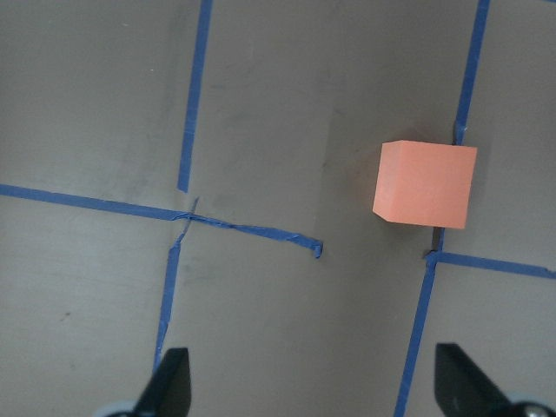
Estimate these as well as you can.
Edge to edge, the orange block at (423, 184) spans 0.07 meters.
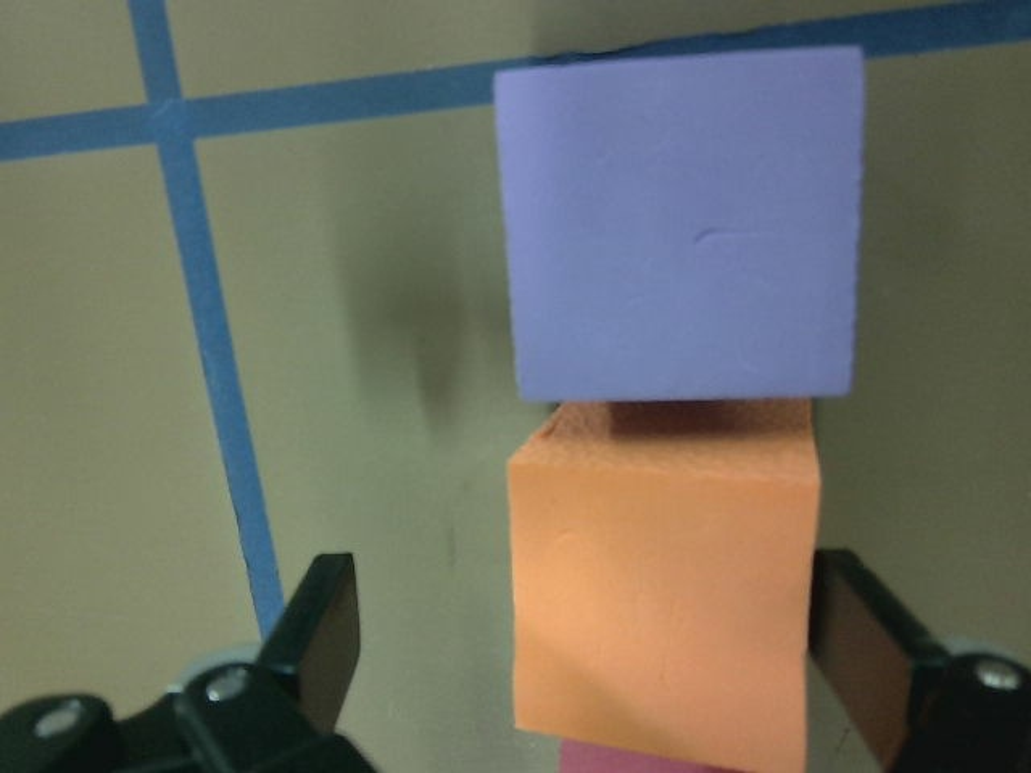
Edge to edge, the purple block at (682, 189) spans 0.06 meters.
